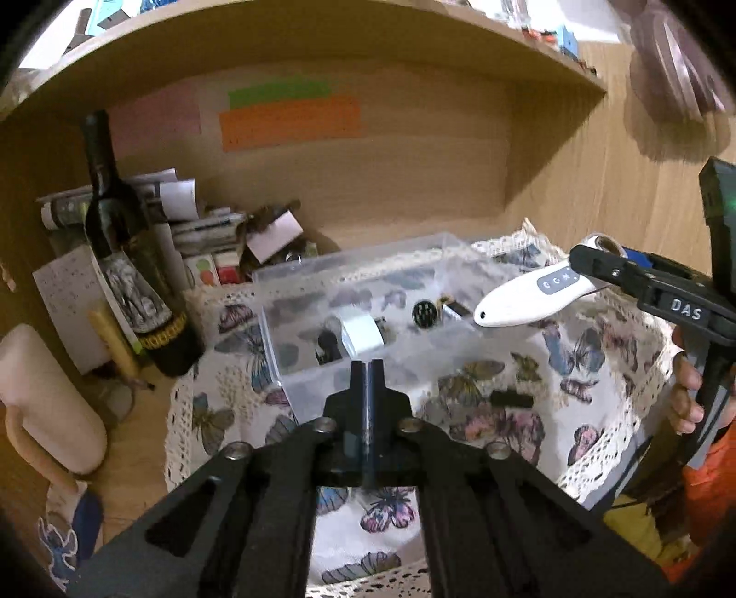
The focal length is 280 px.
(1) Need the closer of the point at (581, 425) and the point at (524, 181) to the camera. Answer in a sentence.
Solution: The point at (581, 425) is nearer.
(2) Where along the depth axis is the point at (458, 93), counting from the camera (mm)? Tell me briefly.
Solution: 383 mm from the camera.
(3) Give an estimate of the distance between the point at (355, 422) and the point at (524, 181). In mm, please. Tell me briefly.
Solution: 564 mm or so.
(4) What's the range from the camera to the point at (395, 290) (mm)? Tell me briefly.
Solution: 392 mm.
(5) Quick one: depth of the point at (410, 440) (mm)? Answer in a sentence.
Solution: I'd estimate 79 mm.
